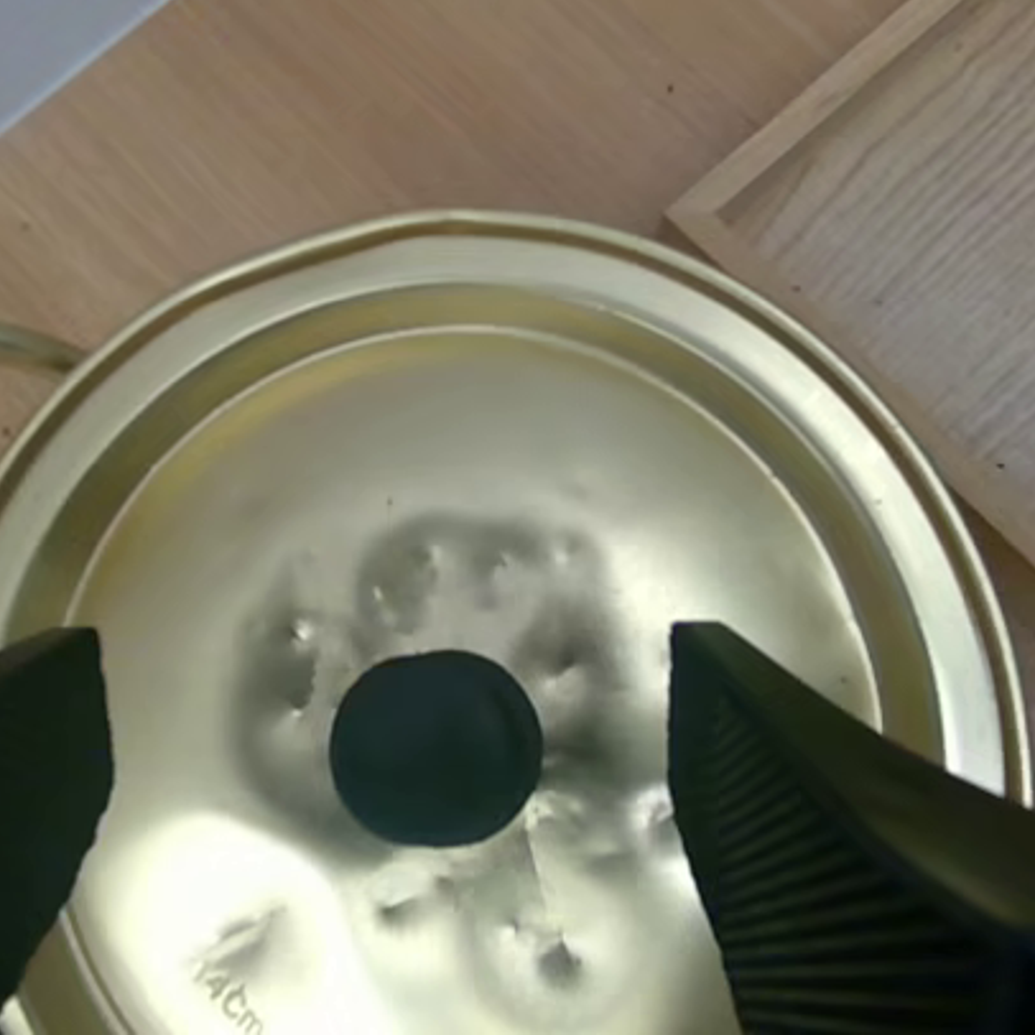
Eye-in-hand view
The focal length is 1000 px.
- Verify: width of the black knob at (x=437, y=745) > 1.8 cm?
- Yes.
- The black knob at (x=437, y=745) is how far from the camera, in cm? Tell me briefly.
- 12.9 cm or so.
